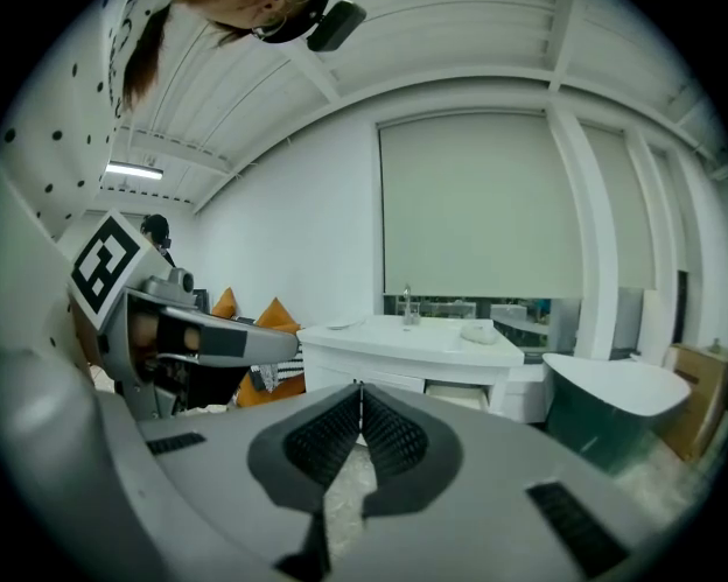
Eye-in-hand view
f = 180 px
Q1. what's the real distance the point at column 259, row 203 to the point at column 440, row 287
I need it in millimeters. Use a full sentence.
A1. The Euclidean distance from the point at column 259, row 203 to the point at column 440, row 287 measures 2022 millimeters.

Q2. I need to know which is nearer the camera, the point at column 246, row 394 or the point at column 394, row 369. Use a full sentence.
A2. Out of the point at column 246, row 394 and the point at column 394, row 369, closest to the camera is the point at column 394, row 369.

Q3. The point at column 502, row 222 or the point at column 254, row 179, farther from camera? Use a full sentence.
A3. When the point at column 502, row 222 and the point at column 254, row 179 are compared by camera distance, the farther is the point at column 254, row 179.

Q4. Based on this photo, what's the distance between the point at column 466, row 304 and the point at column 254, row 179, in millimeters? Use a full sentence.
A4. Measured in 3D, the distance from the point at column 466, row 304 to the point at column 254, row 179 is 2715 millimeters.

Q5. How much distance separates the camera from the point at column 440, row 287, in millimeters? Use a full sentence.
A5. Relative to the camera, the point at column 440, row 287 sits at a depth of 1163 millimeters.

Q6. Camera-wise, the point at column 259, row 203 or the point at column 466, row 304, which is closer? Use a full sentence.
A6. Weighing the point at column 259, row 203 against the point at column 466, row 304 for camera distance, the nearer is the point at column 466, row 304.

